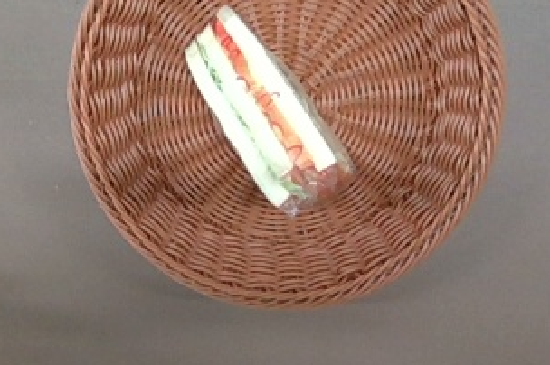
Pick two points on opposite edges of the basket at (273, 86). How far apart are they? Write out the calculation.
Real size ≈ 28.9 cm
Edge pixels: (69, 86), (502, 86)
Apparent size = 502 − 69 = 433 px
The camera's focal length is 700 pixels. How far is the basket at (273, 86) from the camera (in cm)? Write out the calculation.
Depth = focal length × real size ÷ apparent size = 700 × 28.9 ÷ 433 = 46.7 cm
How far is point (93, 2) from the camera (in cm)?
45.3
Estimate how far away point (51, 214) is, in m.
0.561
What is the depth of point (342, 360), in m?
0.597
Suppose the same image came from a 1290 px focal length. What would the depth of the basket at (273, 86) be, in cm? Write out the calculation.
Depth = focal length × real size ÷ apparent size = 1290 × 28.9 ÷ 433 = 86.1 cm
